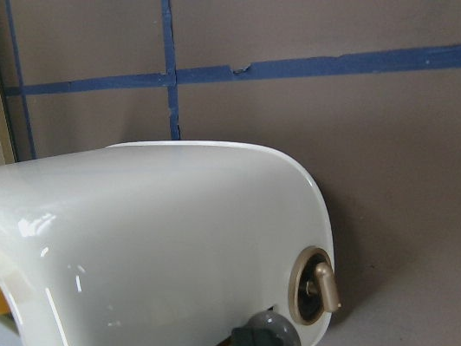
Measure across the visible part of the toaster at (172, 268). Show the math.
Physical size ≈ 15.5 cm
Edges: (6, 299), (331, 239)
Size in pixels = √((331 − 6)² + (299 − 239)²) = 330 px
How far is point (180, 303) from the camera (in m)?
0.144
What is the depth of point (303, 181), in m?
0.215
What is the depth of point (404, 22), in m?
0.184
